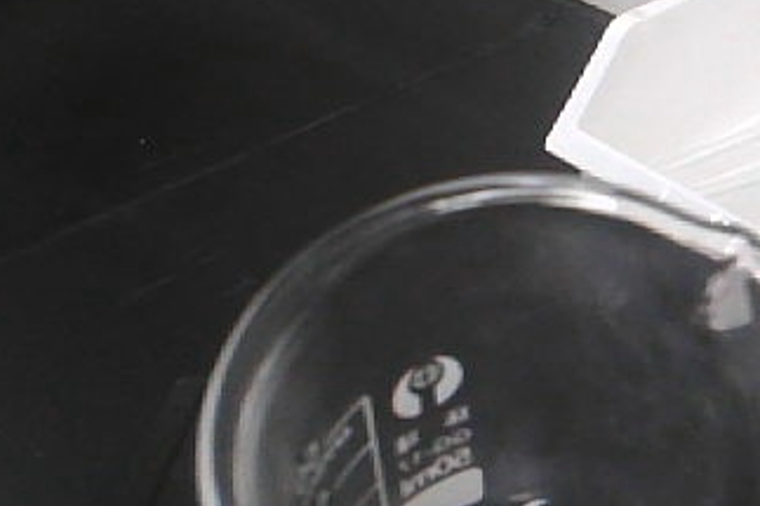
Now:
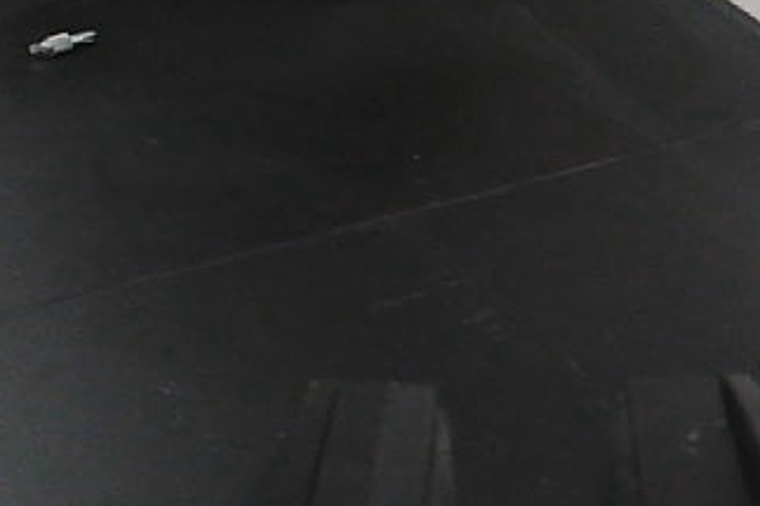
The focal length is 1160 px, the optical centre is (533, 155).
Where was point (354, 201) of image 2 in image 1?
[81, 198]
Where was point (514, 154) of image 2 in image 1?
[248, 120]
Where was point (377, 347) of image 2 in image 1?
[134, 340]
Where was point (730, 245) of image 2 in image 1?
[483, 169]
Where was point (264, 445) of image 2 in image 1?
[24, 468]
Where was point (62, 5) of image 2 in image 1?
out of view
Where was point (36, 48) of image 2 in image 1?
out of view
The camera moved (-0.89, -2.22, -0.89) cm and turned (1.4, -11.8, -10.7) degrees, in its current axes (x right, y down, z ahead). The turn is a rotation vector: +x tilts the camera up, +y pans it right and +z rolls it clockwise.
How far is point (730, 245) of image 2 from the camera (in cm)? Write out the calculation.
Match in image 1: (483, 169)
Lens distortion: small
Without the rotation = (483, 169) rotated by (-1.4, 11.8, 10.7) degrees = (718, 210)
Shift in y = 210 - 245 = -35 px
Pixels from centre = 210 - 155 = 55 px
Depth = (focal length * move down - pixels from centre * move ahead) / shift = (1160 * (-2.22) - 55 * (-0.89)) / (-35) = (-2575.2 - (-48.95)) / (-35) = -2526.25 / (-35) = 72.2 cm
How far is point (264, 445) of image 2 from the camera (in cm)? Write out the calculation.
Match in image 1: (24, 468)
Lens distortion: small
Without the rotation = (24, 468) rotated by (-1.4, 11.8, 10.7) degrees = (238, 403)
Shift in y = 403 - 445 = -42 px
Pixels from centre = 403 - 155 = 248 px
Depth = (focal length * move down - pixels from centre * move ahead) / shift = (1160 * (-2.22) - 248 * (-0.89)) / (-42) = (-2575.2 - (-220.72)) / (-42) = -2354.48 / (-42) = 56.1 cm
